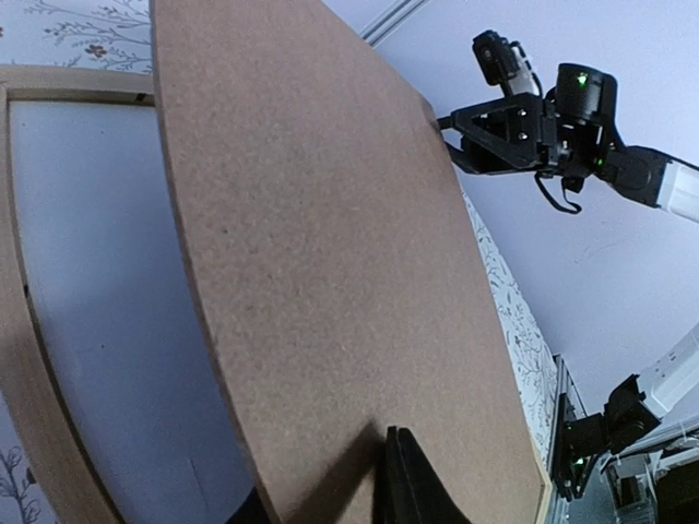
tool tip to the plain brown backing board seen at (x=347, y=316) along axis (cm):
2
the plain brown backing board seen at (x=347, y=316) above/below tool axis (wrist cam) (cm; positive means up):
+3
